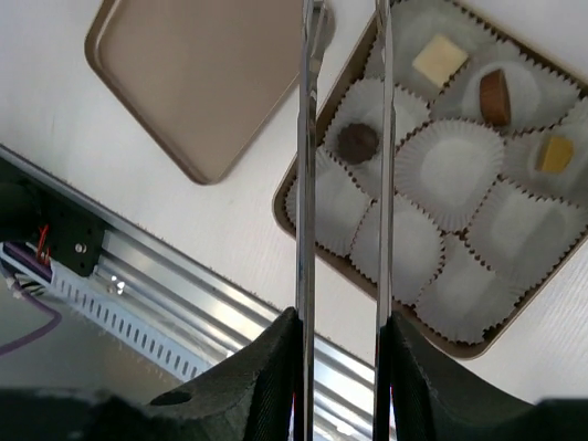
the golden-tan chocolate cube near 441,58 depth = 28.9cm
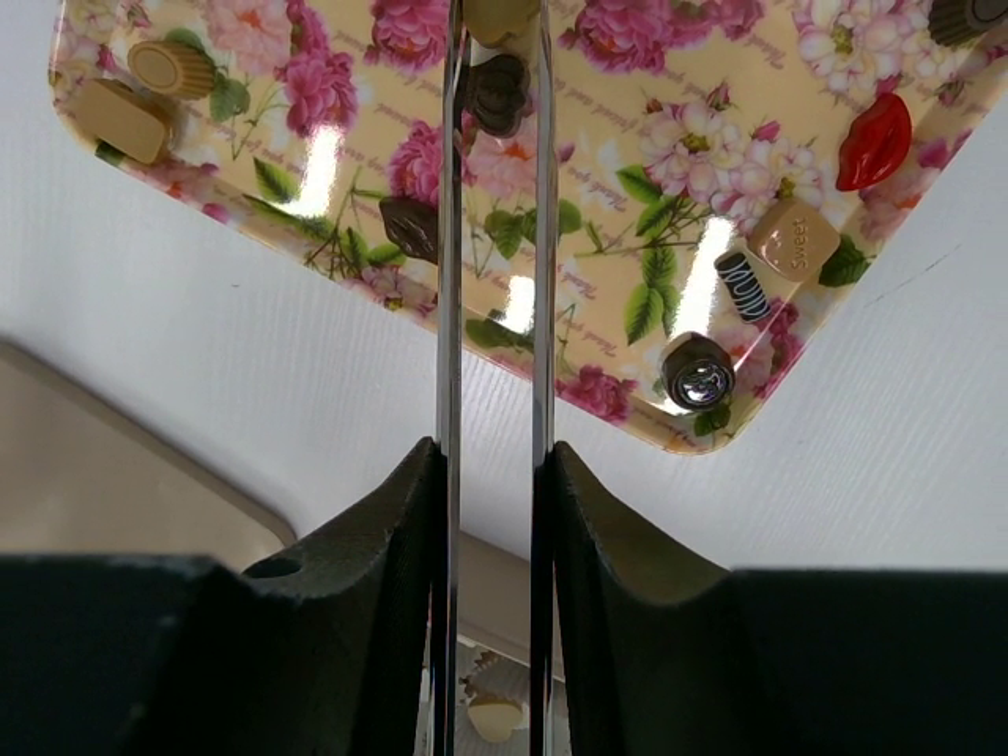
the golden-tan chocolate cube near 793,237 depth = 22.2cm
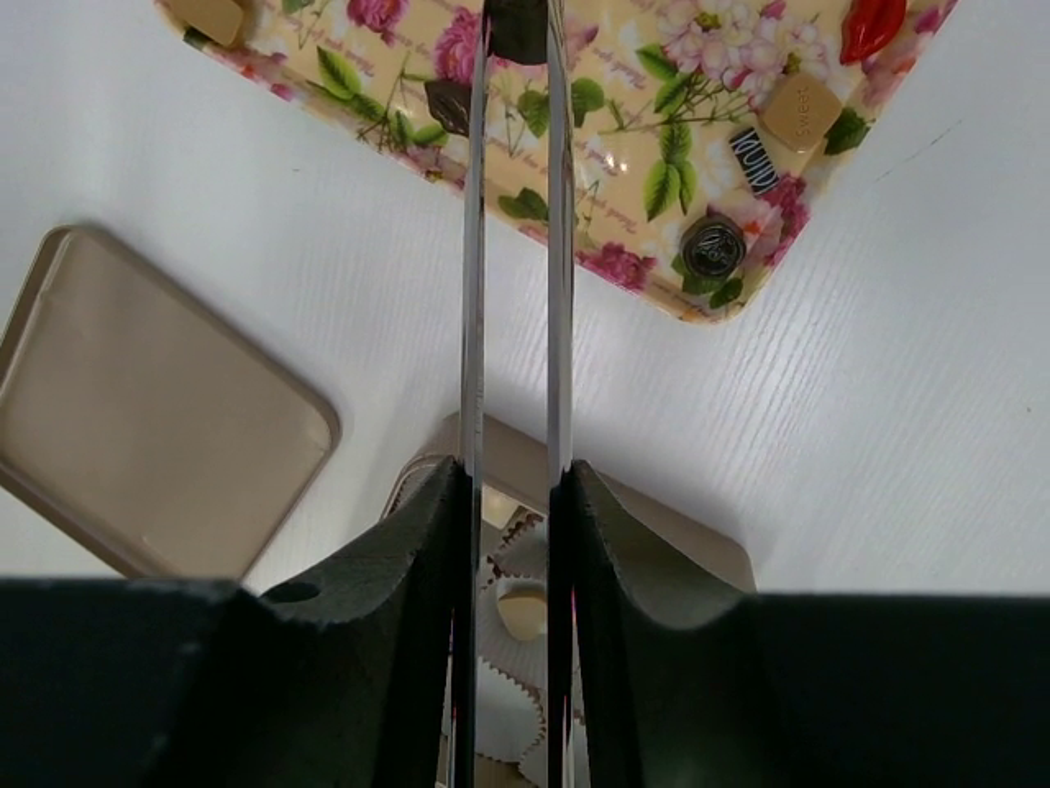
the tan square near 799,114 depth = 25.1cm
